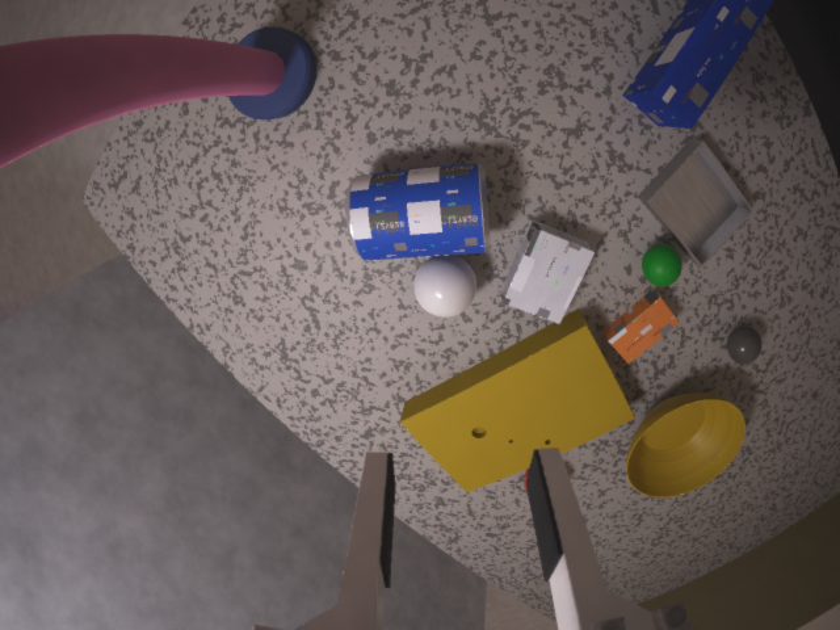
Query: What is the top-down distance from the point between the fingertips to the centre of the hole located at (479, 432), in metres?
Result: roughly 0.22 m
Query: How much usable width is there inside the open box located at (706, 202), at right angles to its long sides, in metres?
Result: roughly 0.08 m
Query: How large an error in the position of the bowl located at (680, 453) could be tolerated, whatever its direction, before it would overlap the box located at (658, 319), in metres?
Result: roughly 0.06 m
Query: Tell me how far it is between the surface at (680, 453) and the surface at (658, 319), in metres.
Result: roughly 0.22 m
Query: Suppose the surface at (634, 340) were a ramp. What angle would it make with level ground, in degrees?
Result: roughly 0°
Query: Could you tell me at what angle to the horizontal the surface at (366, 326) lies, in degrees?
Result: roughly 0°
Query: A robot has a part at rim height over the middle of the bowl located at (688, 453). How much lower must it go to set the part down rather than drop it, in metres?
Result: roughly 0.05 m
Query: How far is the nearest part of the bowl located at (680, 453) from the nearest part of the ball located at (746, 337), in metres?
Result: roughly 0.04 m
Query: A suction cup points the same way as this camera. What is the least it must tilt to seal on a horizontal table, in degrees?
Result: roughly 27°
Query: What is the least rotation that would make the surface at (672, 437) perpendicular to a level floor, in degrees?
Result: roughly 90°
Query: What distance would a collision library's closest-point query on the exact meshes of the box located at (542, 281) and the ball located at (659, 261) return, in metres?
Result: roughly 0.05 m
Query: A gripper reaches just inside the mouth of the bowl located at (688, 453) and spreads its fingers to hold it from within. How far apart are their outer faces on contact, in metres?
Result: roughly 0.15 m
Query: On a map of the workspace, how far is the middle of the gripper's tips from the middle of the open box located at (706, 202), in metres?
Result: roughly 0.21 m
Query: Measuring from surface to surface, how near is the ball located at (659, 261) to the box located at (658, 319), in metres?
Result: roughly 0.01 m
